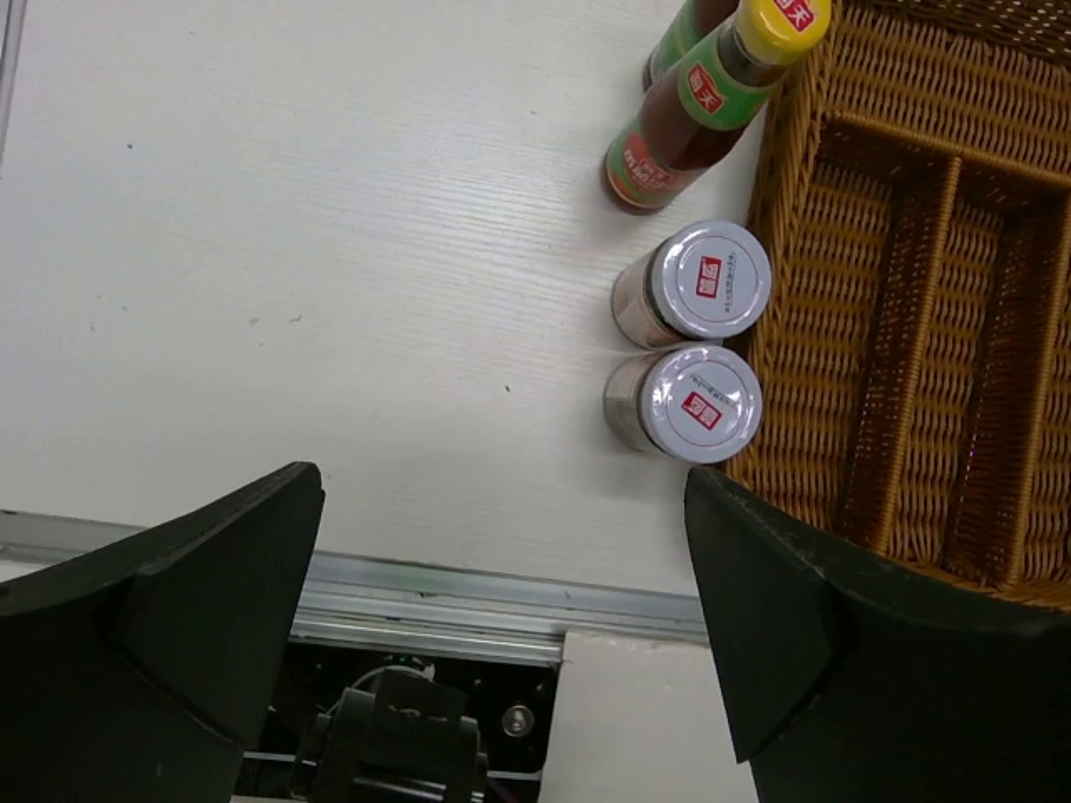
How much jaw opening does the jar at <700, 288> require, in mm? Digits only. 56
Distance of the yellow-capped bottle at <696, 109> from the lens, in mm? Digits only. 292
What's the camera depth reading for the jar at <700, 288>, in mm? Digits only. 333
